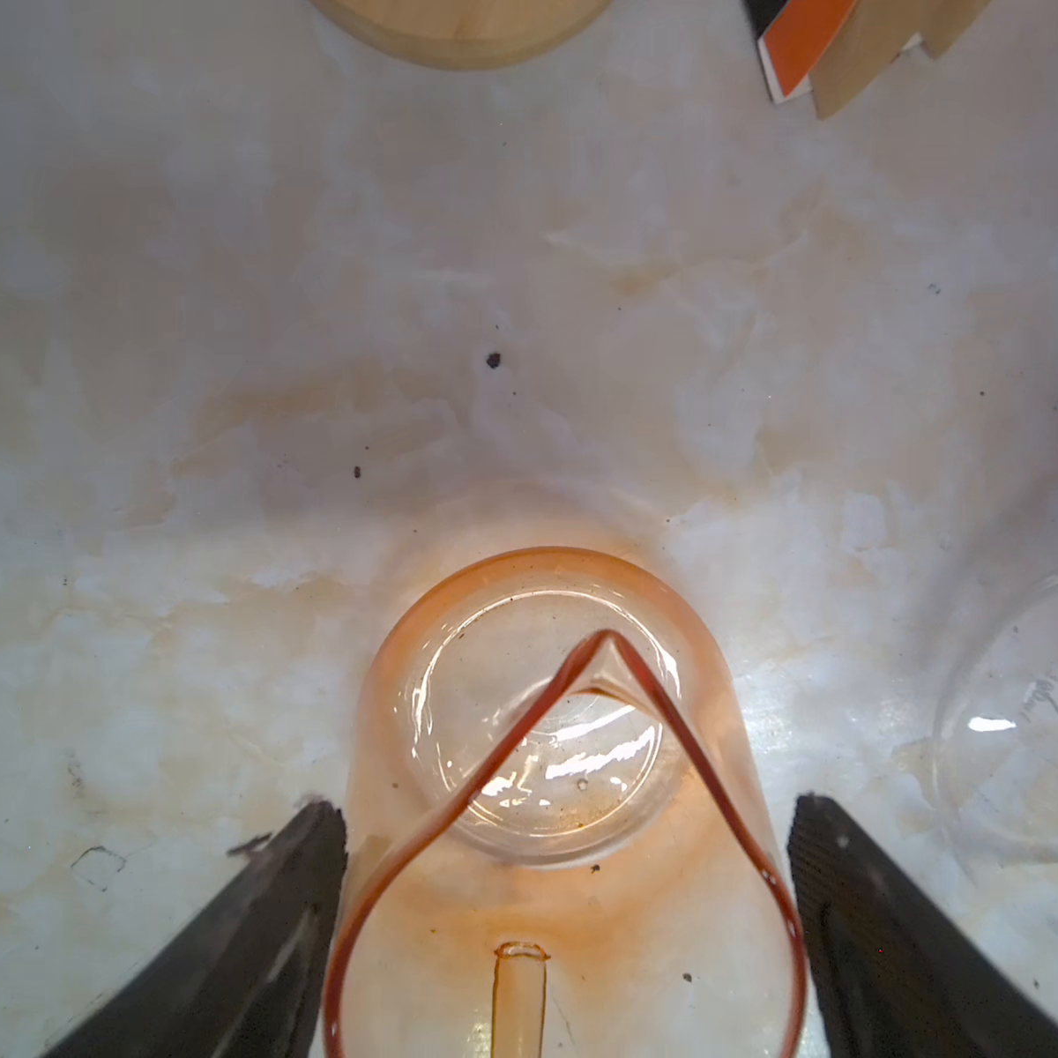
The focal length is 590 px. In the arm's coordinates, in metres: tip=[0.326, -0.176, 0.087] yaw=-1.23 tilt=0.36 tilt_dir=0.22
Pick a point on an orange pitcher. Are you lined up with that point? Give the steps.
Orange pitcher: at (541, 733)
Spot straight below the gripper: (542, 659)
Offset right in the image ~ 0.000 m
Offset up in the image ~ -0.022 m
Image right, in the arm's axes = (cos(yaw), sin(yaw)) = (cos(-1.23), sin(-1.23)) = (0.334, -0.942)
Image up, in the arm's axes = (-sin(yaw), cos(yaw)) = (0.942, 0.334)
Move = offset right * image right + offset up * image up = 0.000 * (0.334, -0.942) + (-0.022) * (0.942, 0.334) = (-0.021, -0.007) m
Target = tip + move = (0.326, -0.176) + (-0.021, -0.007) = (0.305, -0.183) m
Distance to move = sqrt((-0.021)**2 + (-0.007)**2) = 0.022 m
Lined up (within 0.02 m)? 0.022 >= 0.02, so no
